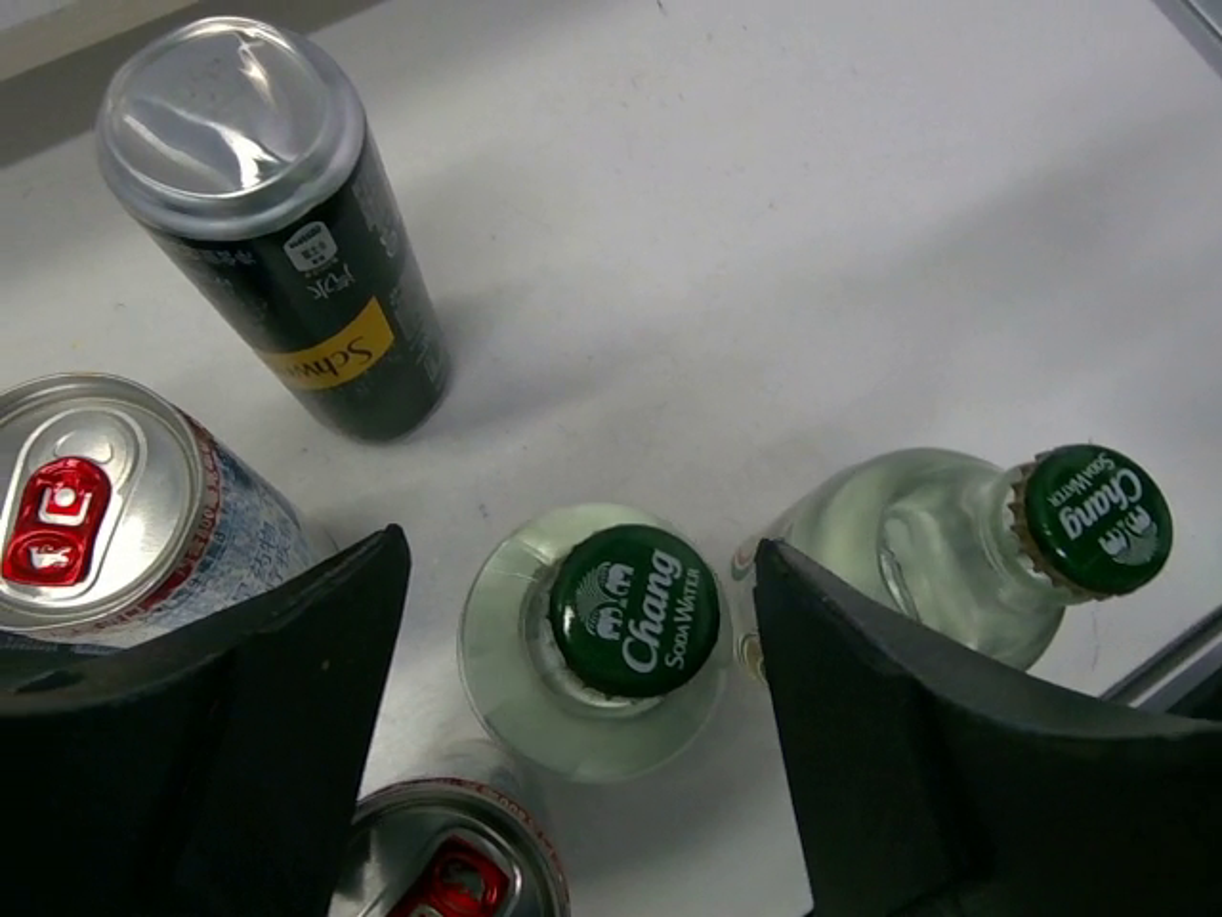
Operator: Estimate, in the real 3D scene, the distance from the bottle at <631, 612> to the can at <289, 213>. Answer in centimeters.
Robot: It's about 11.1 centimeters.
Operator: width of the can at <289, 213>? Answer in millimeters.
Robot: Around 55 millimeters, I'd say.
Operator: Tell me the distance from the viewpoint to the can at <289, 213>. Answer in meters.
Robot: Roughly 0.156 meters.
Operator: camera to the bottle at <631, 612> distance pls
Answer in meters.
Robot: I'd say 0.113 meters.
